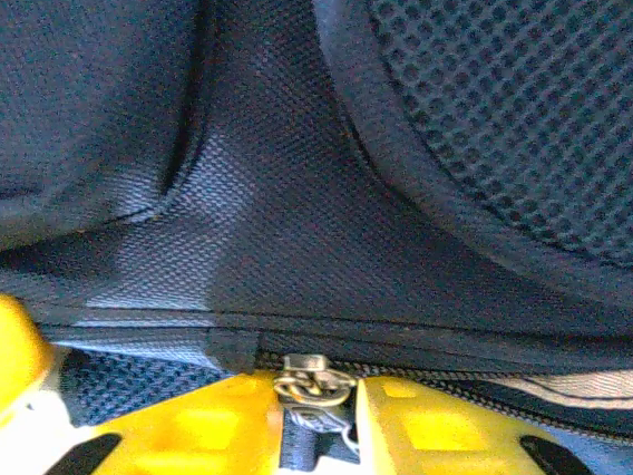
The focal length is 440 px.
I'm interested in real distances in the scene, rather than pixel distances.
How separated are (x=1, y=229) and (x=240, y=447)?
1.93 inches

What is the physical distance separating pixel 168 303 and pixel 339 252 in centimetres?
3.1

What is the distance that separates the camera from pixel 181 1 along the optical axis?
0.205 ft

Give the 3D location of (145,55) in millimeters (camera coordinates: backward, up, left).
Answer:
(-63, 26, 25)

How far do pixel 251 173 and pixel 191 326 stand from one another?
0.029m

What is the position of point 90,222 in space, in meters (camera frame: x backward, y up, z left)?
(-0.070, 0.002, 0.036)

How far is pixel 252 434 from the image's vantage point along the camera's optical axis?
0.066 m

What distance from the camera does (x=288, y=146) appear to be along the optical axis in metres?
0.071

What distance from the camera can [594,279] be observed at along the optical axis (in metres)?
0.067

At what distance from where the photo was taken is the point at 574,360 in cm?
7.7

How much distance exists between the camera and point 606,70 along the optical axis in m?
0.061

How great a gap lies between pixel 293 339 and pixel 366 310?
14mm

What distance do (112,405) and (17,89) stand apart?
68mm

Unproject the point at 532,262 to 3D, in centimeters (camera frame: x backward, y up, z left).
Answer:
(-6.7, -0.4, -3.3)

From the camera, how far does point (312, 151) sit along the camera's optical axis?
0.233ft

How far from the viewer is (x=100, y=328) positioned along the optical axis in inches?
3.04

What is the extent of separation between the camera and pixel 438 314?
0.077 meters

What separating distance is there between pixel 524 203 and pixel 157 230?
0.058 meters
